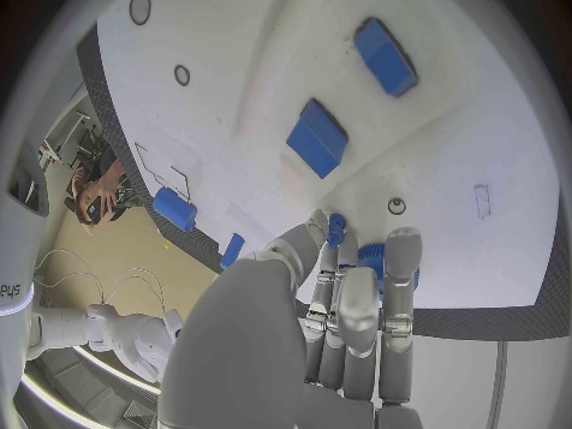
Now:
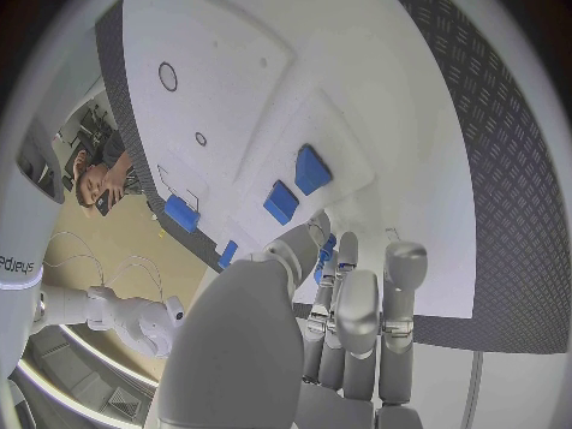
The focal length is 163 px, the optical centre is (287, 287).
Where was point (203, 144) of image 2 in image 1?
[186, 84]
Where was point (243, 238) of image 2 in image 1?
[250, 228]
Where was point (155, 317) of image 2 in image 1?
[153, 336]
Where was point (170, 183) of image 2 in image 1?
[154, 168]
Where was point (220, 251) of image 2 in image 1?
[222, 250]
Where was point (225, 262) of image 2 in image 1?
[228, 262]
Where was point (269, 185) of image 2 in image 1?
[292, 120]
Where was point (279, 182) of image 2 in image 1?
[312, 105]
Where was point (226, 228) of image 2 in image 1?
[228, 219]
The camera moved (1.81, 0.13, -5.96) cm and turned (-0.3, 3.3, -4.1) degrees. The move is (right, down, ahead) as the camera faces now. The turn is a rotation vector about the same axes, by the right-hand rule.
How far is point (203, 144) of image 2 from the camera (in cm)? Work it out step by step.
In image 1: (186, 84)
Lens distortion: too large to triangulate
Depth ≈ 11.2 cm
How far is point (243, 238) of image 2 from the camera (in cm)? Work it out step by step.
In image 1: (250, 228)
Lens distortion: too large to triangulate
Depth ≈ 22.6 cm
